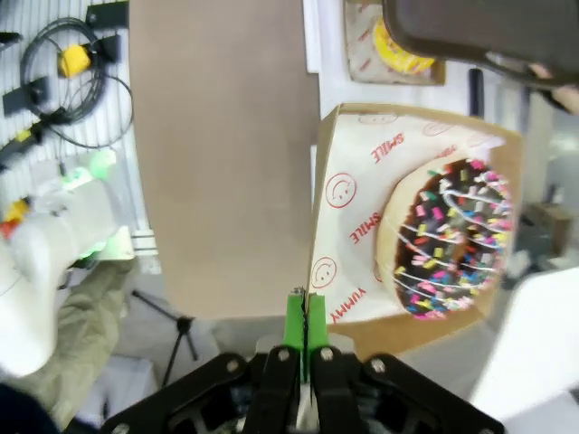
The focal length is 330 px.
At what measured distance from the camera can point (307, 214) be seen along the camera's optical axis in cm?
50.3

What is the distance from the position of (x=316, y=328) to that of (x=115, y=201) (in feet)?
2.041

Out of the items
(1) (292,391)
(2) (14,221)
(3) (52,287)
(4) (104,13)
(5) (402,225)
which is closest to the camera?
(1) (292,391)

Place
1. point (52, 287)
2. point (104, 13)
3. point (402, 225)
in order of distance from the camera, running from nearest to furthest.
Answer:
point (402, 225)
point (52, 287)
point (104, 13)

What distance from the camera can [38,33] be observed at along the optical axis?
44.0 centimetres

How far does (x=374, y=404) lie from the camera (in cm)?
9.3

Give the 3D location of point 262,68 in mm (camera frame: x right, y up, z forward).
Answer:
(-38, 215, 416)

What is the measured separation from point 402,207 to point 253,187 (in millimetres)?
349

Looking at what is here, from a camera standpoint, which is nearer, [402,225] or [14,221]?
[402,225]

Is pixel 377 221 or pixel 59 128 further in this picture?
pixel 59 128

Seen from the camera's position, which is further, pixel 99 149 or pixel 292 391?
pixel 99 149

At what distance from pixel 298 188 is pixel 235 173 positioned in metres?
0.096

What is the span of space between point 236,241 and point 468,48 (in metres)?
0.415

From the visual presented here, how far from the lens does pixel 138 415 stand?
0.241 feet

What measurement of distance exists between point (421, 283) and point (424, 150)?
2.72 inches

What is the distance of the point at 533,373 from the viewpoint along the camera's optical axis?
0.768 metres

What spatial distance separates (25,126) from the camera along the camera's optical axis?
532mm

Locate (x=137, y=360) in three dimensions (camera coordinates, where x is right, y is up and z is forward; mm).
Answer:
(-944, -841, 1762)

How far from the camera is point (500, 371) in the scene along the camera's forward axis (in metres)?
0.721

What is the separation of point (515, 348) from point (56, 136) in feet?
4.014

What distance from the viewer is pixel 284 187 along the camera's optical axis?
484 millimetres

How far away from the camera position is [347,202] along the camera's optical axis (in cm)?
15.8

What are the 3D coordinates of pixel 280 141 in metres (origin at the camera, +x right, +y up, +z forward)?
(-0.014, 0.118, 0.458)
